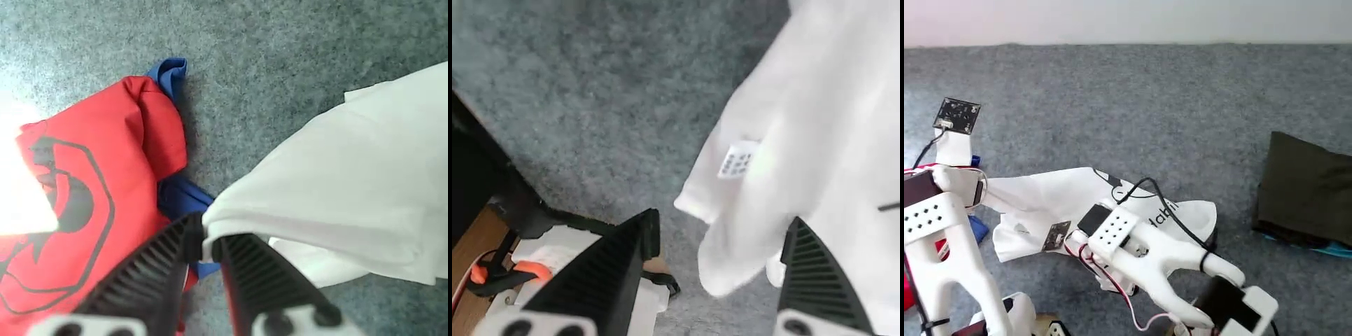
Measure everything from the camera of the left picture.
Depth comparison of the spot at (125,129) and the spot at (253,248): the farther is the spot at (125,129).
Looking through the camera, the spot at (63,87) is about 258 mm away.
Of the red printed shirt @ (84,175) and the spot at (23,105), the lower depth value goes to the red printed shirt @ (84,175).
The distance between the lens and the spot at (159,91) is 213 mm.
